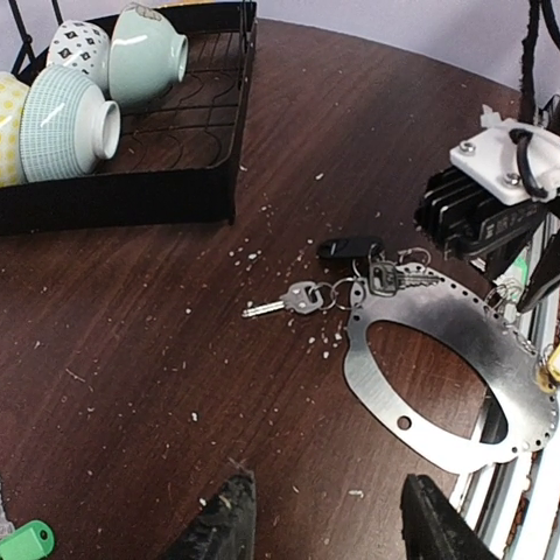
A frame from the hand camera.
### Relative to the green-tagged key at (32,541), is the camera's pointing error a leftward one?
No.

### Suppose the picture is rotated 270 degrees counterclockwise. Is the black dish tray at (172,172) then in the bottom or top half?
Top.

